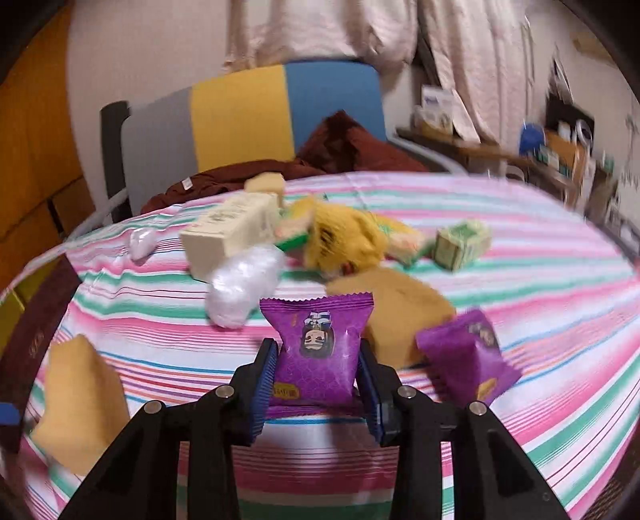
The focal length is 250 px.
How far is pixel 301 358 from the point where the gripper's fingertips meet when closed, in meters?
0.035

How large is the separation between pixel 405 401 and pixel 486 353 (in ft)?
0.215

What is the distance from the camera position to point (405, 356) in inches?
4.95

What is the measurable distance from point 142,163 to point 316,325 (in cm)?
110.0

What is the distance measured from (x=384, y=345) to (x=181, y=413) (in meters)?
0.096

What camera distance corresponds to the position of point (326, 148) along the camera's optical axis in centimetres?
72.5

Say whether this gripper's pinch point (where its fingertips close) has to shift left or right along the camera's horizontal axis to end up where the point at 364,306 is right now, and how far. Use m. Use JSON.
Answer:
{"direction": "right", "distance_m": 0.021}

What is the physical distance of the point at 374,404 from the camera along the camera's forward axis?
0.072 m

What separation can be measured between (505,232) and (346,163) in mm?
580

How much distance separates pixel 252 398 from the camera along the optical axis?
0.073 m

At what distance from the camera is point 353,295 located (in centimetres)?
10.8

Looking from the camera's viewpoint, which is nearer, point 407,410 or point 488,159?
point 407,410

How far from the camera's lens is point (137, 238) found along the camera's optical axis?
22.8 centimetres

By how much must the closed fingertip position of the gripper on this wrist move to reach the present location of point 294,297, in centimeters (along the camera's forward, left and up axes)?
(6.1, 1.7, 2.3)

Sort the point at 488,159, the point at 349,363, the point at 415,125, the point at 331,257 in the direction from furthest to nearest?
the point at 415,125 → the point at 488,159 → the point at 331,257 → the point at 349,363

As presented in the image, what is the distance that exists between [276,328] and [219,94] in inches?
39.53

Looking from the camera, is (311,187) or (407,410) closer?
(407,410)

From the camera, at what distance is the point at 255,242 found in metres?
0.213

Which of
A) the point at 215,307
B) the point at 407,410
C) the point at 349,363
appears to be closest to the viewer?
the point at 407,410

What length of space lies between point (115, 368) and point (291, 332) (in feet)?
0.514

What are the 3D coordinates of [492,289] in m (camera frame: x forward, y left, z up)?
(0.178, -0.159, -0.009)

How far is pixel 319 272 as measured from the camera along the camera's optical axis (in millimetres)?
196

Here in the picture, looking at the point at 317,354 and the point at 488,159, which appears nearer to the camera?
the point at 317,354

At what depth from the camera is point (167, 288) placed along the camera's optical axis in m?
0.206

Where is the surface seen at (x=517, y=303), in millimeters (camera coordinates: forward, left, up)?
(161, -178, -20)

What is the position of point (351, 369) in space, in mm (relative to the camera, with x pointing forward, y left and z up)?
(93, -15, -36)

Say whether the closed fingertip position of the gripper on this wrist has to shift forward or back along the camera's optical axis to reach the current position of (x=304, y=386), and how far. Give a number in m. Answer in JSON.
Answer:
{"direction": "back", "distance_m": 0.038}
